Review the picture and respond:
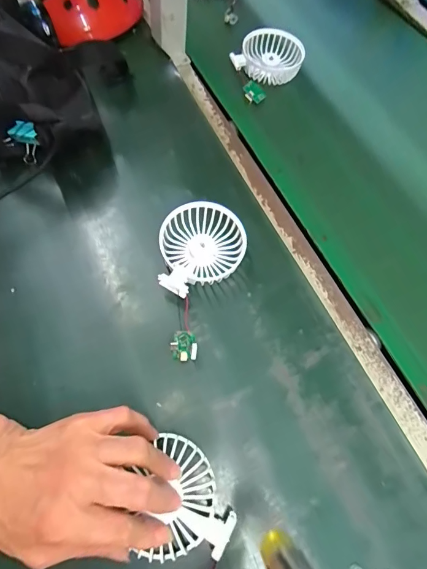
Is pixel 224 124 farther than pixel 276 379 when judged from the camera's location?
Yes

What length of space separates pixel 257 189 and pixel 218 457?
294 millimetres

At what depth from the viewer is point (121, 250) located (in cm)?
40.1

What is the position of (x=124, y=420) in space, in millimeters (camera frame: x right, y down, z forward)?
(-71, 103, 287)

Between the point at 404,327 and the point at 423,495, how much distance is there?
48.4cm

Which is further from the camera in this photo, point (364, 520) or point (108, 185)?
point (108, 185)

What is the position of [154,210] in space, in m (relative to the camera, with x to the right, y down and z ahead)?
(-0.071, -0.090, 0.420)

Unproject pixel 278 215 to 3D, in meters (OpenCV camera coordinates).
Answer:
(0.075, -0.085, 0.434)

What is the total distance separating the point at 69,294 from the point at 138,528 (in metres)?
0.22

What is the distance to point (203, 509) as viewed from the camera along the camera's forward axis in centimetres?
29.9

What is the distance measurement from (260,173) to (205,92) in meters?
0.15

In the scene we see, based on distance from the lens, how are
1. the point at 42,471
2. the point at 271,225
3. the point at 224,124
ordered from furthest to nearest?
the point at 224,124 → the point at 271,225 → the point at 42,471

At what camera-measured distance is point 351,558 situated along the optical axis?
320mm

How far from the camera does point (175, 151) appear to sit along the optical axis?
0.47 m

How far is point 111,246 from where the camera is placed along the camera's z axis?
403 mm

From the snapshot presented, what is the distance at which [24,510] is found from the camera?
0.783 ft

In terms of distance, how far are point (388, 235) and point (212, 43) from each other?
1.582 feet

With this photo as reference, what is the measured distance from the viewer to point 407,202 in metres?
0.69

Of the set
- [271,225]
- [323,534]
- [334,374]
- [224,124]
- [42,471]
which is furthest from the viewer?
[224,124]

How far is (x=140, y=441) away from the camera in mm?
269

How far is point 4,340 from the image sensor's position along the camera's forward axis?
360 mm

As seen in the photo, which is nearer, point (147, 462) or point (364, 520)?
point (147, 462)

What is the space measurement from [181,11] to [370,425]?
0.53 meters
